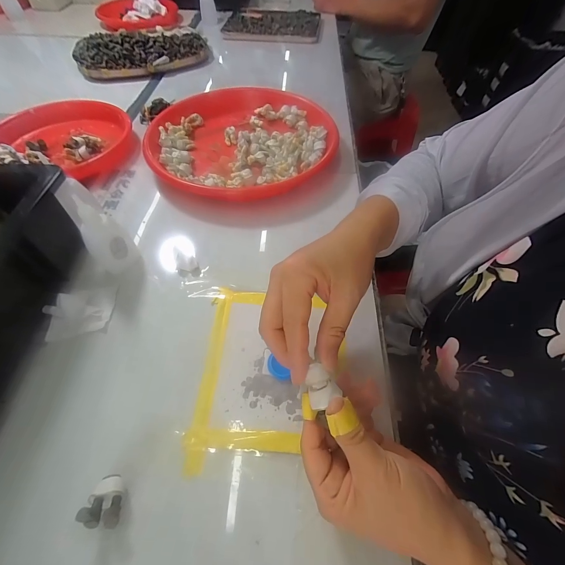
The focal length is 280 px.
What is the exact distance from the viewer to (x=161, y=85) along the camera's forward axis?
2.103ft

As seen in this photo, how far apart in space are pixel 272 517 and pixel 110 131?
609mm

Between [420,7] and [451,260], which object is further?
[420,7]

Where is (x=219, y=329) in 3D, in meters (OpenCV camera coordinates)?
(-0.065, 0.048, 0.290)

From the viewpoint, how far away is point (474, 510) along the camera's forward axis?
0.195m

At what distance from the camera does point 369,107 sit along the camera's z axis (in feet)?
3.284

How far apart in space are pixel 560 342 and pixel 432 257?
0.465 ft

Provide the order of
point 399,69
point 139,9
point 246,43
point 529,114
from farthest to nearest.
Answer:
point 399,69 > point 139,9 > point 246,43 > point 529,114

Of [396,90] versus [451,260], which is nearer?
[451,260]

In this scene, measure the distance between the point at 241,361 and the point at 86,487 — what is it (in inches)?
5.73

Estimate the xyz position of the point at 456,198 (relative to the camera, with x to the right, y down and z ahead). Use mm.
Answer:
(181, -87, 295)

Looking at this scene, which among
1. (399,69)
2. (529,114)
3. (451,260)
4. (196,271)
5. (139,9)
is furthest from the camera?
(399,69)

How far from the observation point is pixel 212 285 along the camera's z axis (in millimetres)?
326

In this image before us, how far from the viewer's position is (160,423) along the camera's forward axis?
0.241 meters

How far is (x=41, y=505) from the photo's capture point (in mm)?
210

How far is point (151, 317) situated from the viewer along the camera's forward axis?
0.301m

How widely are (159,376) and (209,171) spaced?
1.019 feet

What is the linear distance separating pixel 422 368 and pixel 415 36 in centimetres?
103.0

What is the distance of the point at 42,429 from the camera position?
244 millimetres

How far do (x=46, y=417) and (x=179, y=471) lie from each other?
132 mm

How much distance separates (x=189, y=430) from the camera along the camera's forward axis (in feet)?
0.782

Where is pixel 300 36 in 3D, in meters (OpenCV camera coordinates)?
(0.047, -0.652, 0.755)

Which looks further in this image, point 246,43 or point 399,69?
point 399,69
